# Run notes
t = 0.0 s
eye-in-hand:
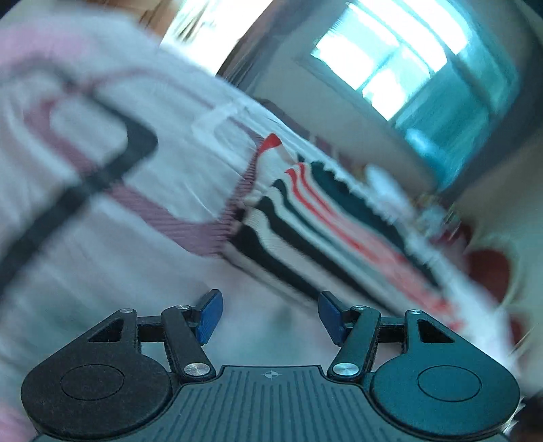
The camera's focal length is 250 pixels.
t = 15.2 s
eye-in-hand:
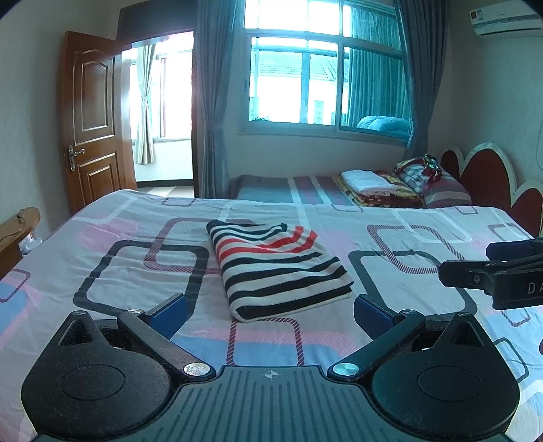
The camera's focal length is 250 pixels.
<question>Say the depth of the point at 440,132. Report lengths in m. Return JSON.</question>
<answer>{"result_m": 1.939}</answer>
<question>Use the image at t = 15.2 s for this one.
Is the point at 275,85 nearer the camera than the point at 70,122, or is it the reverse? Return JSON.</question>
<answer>{"result": "point at 70,122"}</answer>
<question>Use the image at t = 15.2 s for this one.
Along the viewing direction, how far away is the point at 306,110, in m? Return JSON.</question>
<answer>{"result_m": 2.070}</answer>
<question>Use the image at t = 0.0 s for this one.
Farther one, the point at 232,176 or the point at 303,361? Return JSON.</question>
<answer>{"result": "point at 232,176"}</answer>
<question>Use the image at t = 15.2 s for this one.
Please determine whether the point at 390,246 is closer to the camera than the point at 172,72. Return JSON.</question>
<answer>{"result": true}</answer>
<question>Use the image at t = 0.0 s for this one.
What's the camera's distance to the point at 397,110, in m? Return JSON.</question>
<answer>{"result_m": 1.634}</answer>
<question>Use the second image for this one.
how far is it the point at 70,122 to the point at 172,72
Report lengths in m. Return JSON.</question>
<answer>{"result_m": 2.284}</answer>
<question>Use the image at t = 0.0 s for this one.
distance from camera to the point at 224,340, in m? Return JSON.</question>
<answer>{"result_m": 0.138}</answer>
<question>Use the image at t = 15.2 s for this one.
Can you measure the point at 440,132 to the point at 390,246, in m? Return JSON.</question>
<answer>{"result_m": 2.179}</answer>
